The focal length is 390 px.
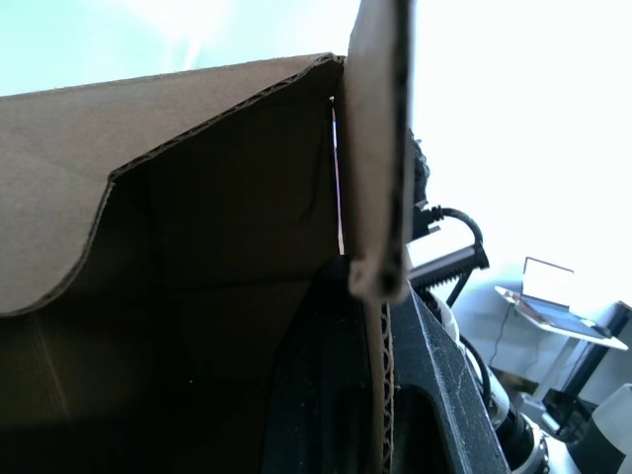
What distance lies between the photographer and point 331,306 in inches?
2.83

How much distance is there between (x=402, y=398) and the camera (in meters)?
0.06

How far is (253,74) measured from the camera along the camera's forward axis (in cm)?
5.9

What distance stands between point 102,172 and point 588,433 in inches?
16.15

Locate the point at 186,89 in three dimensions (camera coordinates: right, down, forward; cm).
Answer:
(-2.0, -2.3, 6.0)

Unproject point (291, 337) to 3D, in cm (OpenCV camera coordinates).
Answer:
(-0.4, 1.7, 6.7)

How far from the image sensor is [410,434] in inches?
2.42

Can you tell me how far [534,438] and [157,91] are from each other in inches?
14.41

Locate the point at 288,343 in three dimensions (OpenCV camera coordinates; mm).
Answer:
(-5, 18, 66)

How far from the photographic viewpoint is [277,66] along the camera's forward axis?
5.9cm

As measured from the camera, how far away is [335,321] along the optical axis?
69 mm

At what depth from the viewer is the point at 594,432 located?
0.32 meters

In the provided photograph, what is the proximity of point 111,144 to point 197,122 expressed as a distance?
0.045ft

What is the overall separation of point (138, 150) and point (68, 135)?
0.48 inches

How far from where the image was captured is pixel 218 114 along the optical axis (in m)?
0.06

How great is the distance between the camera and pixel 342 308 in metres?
0.07
